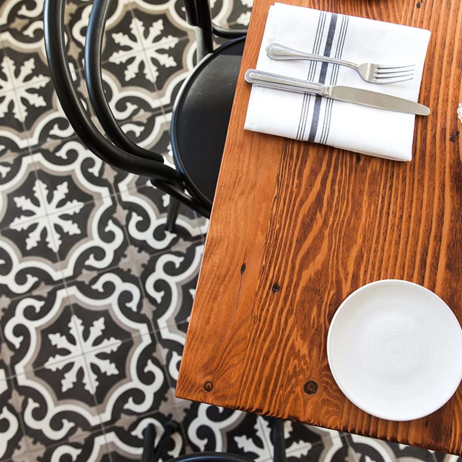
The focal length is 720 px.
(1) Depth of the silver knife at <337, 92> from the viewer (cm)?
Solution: 90.0 cm
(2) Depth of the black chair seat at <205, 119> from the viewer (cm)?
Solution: 122.8 cm
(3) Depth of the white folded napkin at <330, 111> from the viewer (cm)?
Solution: 90.2 cm
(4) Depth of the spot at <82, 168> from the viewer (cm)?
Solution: 160.3 cm
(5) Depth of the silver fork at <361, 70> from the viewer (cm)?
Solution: 91.1 cm
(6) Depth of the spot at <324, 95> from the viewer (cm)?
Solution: 90.4 cm
